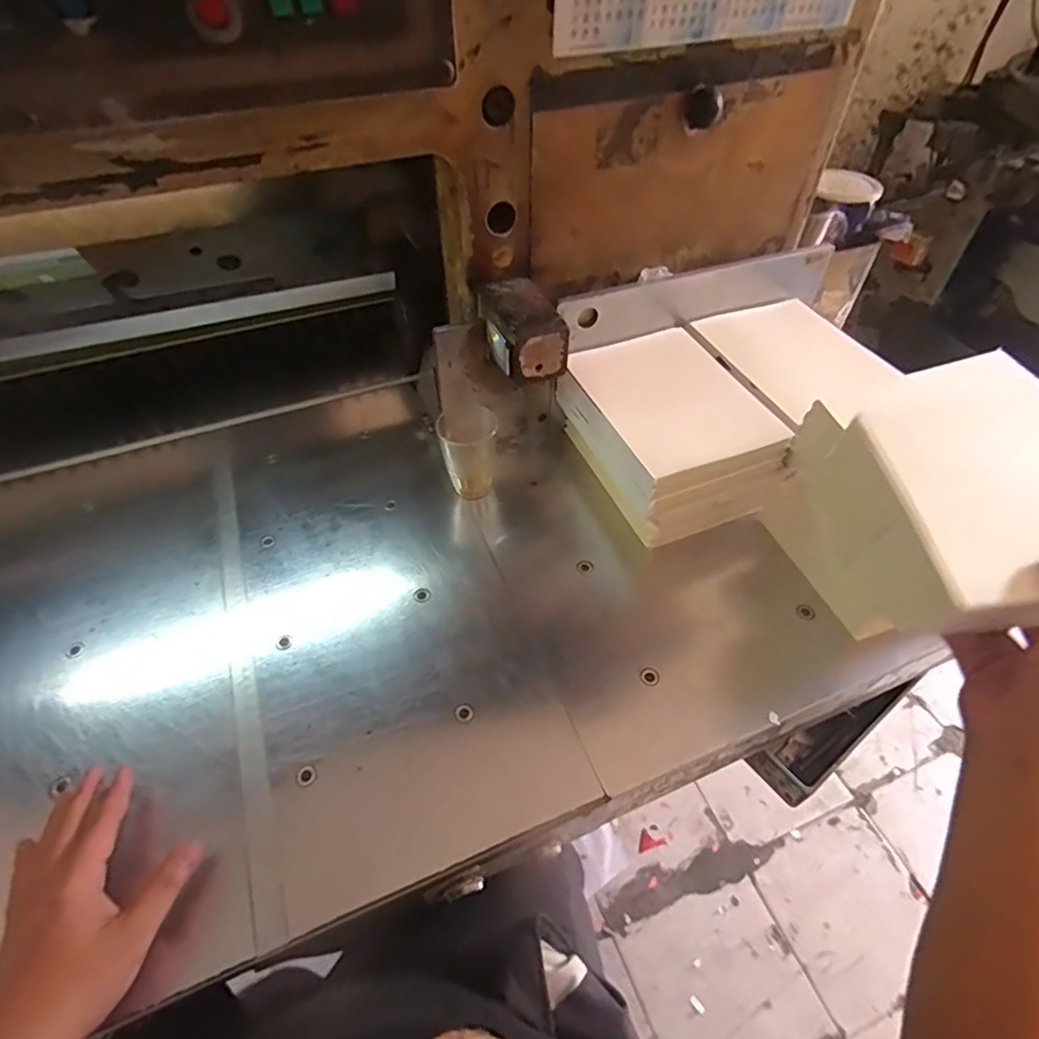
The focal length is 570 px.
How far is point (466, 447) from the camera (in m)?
0.656
